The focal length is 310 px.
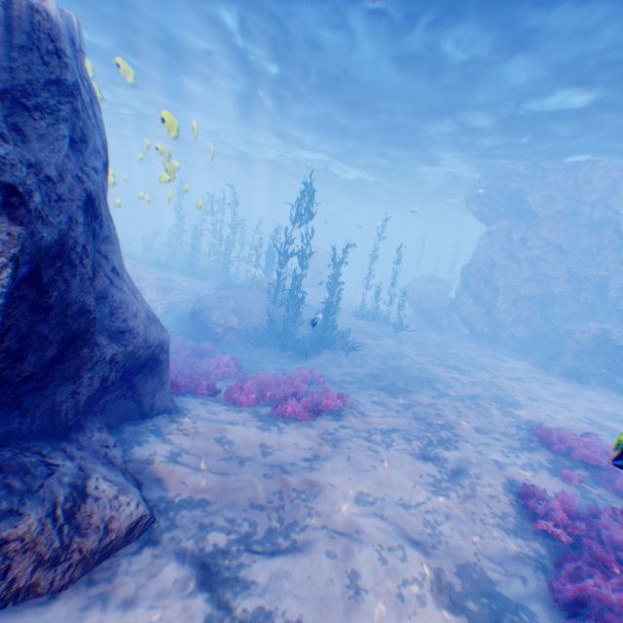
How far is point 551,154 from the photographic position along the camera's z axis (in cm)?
1961

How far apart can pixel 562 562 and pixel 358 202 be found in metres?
50.6

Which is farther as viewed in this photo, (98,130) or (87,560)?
(98,130)

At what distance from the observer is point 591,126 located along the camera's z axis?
51.2ft

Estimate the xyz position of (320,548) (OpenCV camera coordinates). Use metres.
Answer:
(0.14, 3.51, 4.62)

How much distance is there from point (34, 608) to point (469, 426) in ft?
31.9

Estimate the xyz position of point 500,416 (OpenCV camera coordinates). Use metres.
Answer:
(6.36, 3.52, 10.47)

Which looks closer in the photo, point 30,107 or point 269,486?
point 30,107

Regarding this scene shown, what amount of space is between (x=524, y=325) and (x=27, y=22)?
25.1m

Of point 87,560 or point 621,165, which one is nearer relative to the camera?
point 87,560

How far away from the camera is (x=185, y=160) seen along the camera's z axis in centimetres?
4269

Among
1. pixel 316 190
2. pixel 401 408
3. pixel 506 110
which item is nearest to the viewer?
pixel 401 408

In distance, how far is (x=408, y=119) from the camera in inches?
731

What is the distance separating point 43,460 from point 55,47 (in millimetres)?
4684

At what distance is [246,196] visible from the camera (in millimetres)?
68938

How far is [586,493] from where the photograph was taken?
7.16 m

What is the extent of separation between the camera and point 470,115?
16766 mm

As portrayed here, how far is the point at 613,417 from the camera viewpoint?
12.3 m

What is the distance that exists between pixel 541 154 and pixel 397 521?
941 inches

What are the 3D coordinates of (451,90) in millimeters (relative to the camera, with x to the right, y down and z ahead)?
(6639, -10525, 14805)

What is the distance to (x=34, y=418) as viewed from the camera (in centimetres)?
379

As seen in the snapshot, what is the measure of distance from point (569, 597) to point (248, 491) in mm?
4937

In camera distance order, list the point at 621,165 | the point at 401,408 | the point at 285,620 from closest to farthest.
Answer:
the point at 285,620 < the point at 401,408 < the point at 621,165
